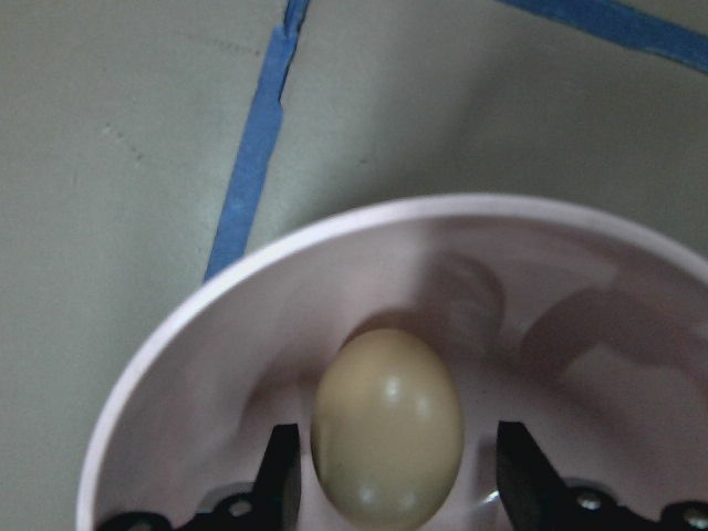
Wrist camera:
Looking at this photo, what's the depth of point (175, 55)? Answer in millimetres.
145 mm
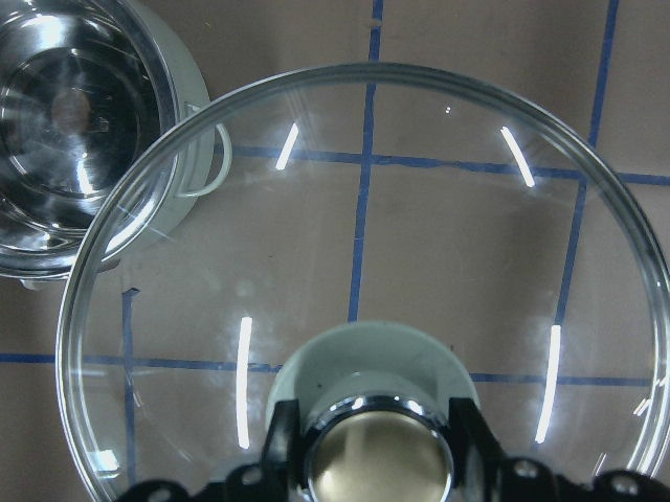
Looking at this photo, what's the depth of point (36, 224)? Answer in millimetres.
442 mm
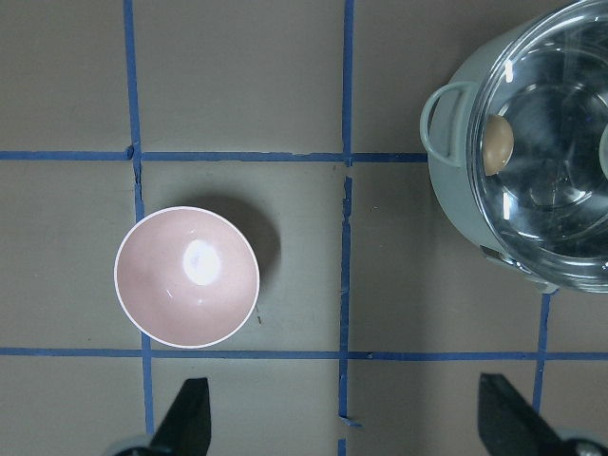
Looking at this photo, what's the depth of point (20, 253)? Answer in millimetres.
517 mm
